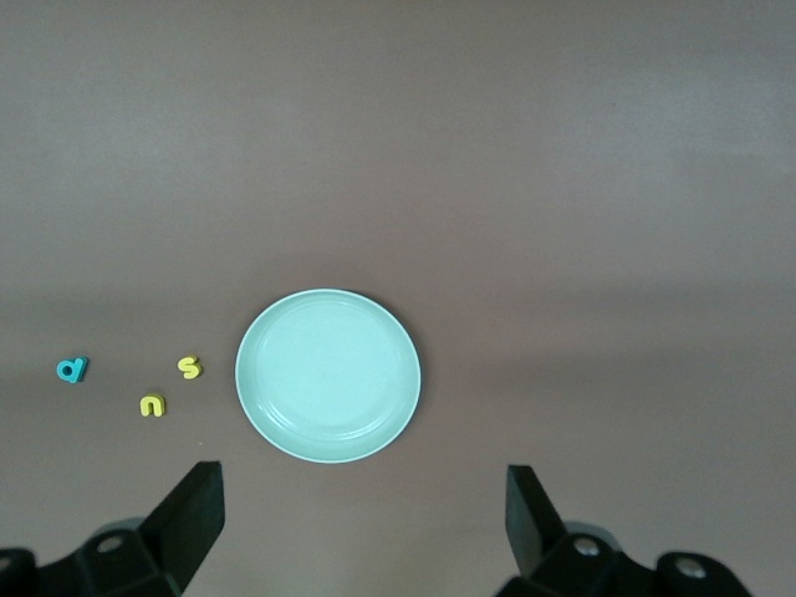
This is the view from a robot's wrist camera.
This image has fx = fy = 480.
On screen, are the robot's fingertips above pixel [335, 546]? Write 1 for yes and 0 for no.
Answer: 1
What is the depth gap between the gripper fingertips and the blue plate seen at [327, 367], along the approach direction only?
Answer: 36.7 centimeters
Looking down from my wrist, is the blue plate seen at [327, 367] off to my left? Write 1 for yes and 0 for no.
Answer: 1
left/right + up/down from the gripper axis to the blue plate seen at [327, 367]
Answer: left: 6.7 centimeters, then down: 5.7 centimeters
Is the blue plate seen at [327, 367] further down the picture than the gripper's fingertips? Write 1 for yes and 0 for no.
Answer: 0
